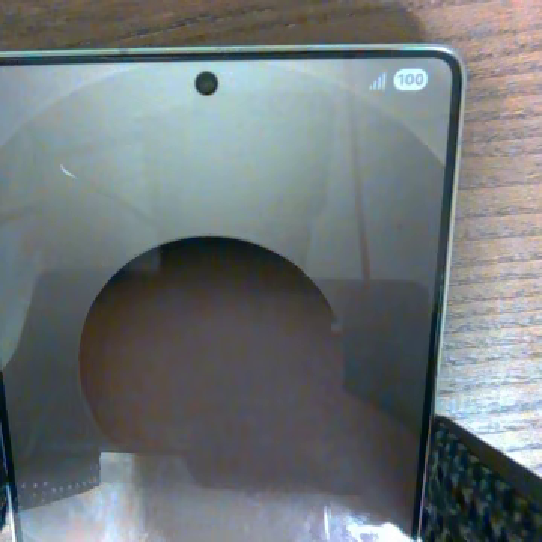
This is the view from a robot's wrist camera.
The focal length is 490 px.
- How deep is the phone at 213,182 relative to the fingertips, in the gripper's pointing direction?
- 0.8 cm
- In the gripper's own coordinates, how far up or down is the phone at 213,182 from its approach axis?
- Up: 5.0 cm
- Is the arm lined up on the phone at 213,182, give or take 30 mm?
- No
